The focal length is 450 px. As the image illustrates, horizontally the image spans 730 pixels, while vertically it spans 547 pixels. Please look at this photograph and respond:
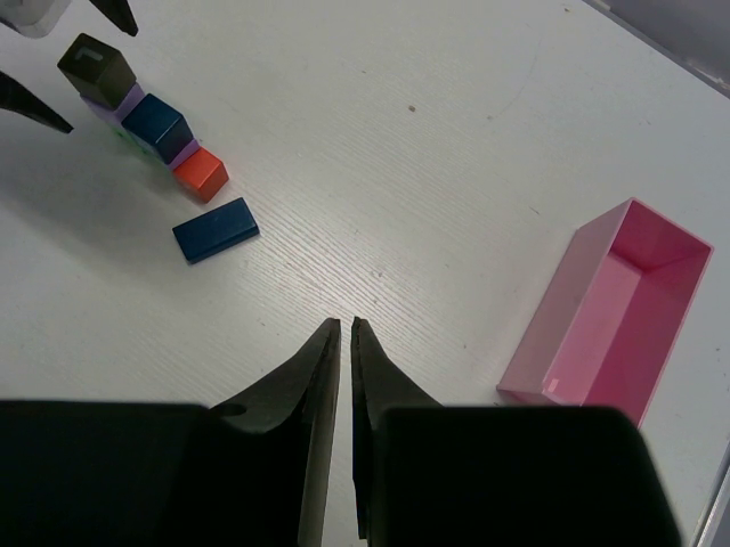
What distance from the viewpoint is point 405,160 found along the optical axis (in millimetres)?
394

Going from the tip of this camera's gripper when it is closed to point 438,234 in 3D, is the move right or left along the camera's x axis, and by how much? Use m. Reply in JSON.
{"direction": "right", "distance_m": 0.069}

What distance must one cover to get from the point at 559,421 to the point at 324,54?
1.426 ft

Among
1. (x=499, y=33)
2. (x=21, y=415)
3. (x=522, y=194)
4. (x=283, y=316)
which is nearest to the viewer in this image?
(x=21, y=415)

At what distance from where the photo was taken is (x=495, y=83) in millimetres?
422

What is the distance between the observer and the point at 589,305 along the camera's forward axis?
15.20 inches

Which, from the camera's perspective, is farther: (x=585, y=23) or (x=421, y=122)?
(x=585, y=23)

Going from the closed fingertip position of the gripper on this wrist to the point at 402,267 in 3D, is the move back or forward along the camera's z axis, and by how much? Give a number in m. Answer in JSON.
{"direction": "forward", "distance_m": 0.224}

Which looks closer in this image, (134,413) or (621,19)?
(134,413)

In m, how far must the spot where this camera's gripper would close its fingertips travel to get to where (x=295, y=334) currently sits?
0.210

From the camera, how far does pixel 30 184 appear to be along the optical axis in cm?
35.2

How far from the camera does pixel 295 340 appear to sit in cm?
35.1

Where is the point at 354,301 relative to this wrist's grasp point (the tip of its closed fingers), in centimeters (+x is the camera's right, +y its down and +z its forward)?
(-0.3, 0.1, 21.4)

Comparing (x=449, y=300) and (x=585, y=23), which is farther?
(x=585, y=23)

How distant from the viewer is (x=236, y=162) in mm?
376

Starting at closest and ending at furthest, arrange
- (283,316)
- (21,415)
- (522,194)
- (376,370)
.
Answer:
(21,415), (376,370), (283,316), (522,194)

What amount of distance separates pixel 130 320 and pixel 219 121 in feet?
0.594

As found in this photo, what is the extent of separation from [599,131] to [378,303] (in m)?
0.275

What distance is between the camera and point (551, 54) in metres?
0.437

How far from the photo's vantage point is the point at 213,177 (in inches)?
13.65

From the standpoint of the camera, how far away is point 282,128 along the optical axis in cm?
38.7

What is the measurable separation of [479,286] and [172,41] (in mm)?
345

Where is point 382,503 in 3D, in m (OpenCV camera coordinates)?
(0.001, 0.015, 0.030)

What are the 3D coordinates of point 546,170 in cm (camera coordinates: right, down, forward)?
(16.7, -10.1, 40.9)

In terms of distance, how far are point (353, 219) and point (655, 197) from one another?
0.288 m

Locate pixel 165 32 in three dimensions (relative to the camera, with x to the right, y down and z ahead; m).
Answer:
(-0.177, -0.220, 0.393)

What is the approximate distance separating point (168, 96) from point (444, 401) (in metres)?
0.346
